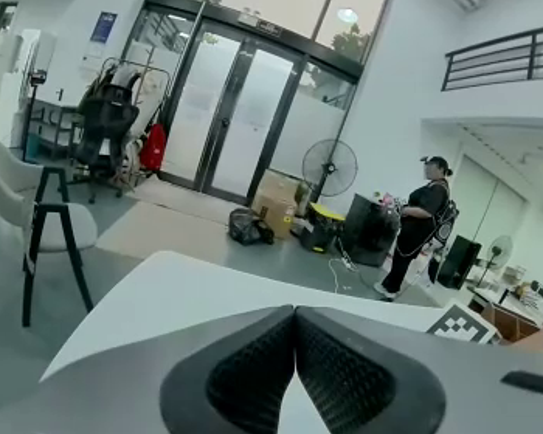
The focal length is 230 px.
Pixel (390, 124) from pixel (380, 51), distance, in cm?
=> roughly 112.3 cm
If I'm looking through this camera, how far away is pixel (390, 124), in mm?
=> Around 3120 mm.
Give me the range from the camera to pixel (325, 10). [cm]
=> Somewhere near 268.6 cm.
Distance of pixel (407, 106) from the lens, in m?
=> Looks like 3.032 m.
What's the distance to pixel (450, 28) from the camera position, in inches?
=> About 101.5 in from the camera.
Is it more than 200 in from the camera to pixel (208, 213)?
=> no
